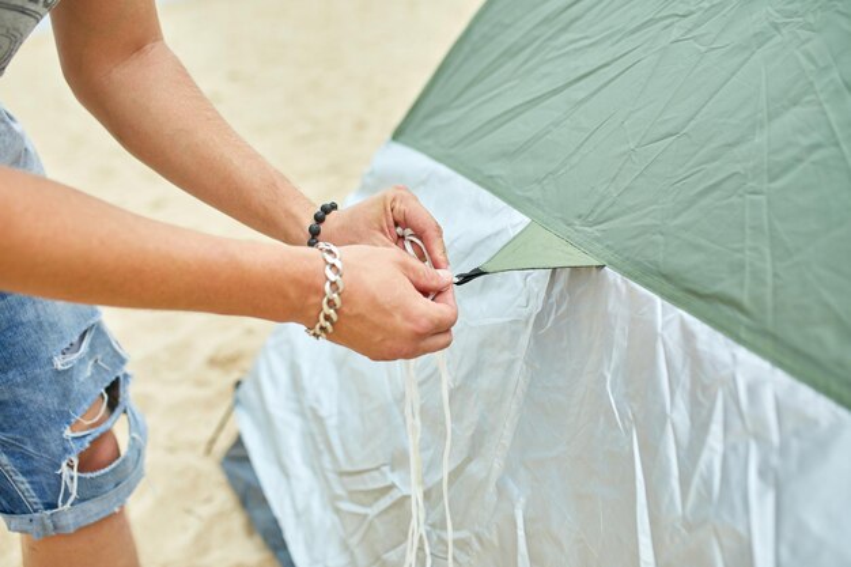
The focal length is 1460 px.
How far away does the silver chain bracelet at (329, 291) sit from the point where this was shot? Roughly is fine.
The camera depth at the silver chain bracelet at (329, 291) is 39 inches.
